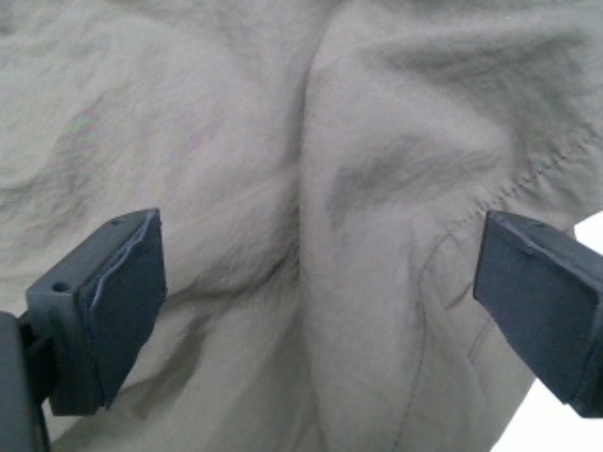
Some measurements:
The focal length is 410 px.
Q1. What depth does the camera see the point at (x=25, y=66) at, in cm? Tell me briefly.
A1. The point at (x=25, y=66) has a depth from the camera of 20.7 cm.

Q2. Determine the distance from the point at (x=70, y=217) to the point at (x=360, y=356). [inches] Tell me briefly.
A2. The real-world distance between the point at (x=70, y=217) and the point at (x=360, y=356) is approximately 5.2 in.

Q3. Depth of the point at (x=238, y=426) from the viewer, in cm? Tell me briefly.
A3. The camera sees the point at (x=238, y=426) at a depth of 13.3 cm.

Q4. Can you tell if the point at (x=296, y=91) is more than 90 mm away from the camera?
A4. yes

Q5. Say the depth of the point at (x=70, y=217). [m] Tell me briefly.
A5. In camera coordinates, the point at (x=70, y=217) has a depth of 0.169 m.

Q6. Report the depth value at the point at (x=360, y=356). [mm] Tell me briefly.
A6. The point at (x=360, y=356) lies at roughly 111 mm from the camera.

